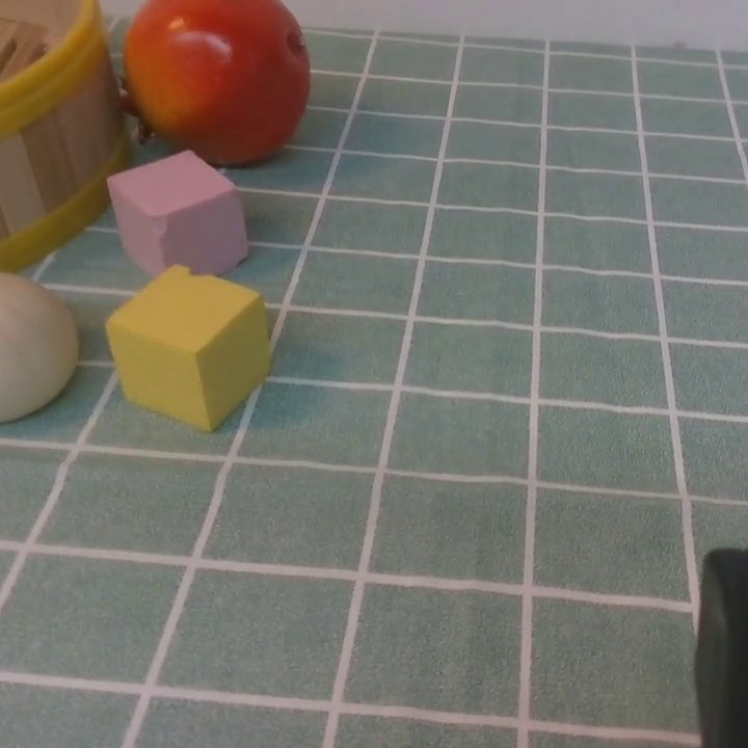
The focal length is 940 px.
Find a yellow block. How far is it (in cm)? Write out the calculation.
Pixel: (187, 330)
Endpoints: (112, 315), (266, 375)
Size in pixels = √((266 − 112)² + (375 − 315)²) = 165 px
Actual size ≈ 5.3 cm
Depth = focal length × actual size / size in pixels = 940 × 5.3 / 165 = 30.2 cm
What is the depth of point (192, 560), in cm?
27.2
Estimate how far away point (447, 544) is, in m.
0.28
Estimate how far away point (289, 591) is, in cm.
26.5
